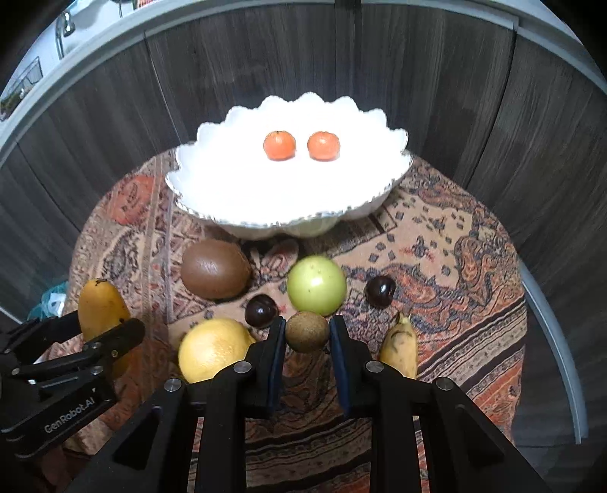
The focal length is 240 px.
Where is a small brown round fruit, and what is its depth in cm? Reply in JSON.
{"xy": [306, 332], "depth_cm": 11.0}
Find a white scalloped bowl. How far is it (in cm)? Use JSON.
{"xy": [228, 201], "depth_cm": 26.7}
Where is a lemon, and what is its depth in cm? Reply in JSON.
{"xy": [214, 350], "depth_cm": 13.5}
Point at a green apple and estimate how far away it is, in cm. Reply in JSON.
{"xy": [317, 285], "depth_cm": 17.0}
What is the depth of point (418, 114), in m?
0.339
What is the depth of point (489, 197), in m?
0.284
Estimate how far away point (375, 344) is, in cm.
18.0
